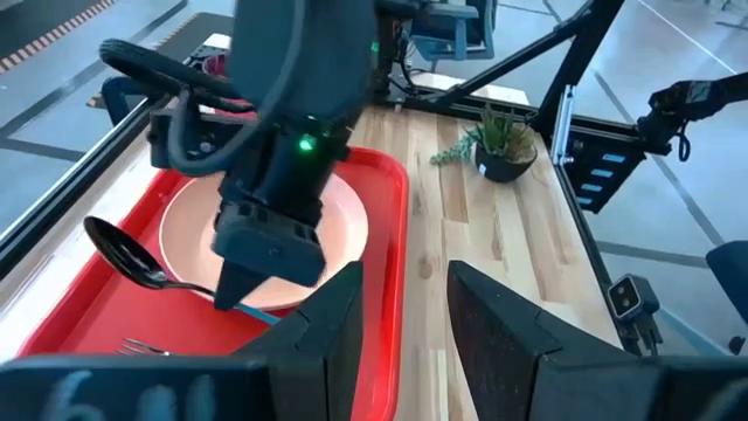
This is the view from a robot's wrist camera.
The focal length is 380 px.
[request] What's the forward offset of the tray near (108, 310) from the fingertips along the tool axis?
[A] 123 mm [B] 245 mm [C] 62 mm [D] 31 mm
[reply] B
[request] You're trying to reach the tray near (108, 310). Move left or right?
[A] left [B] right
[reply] A
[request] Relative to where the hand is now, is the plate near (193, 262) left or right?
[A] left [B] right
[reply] A
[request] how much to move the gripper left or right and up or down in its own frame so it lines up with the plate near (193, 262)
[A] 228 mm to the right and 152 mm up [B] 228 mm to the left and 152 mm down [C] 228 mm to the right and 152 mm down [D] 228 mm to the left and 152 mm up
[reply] B
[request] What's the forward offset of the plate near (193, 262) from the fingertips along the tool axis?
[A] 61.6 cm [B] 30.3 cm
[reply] B
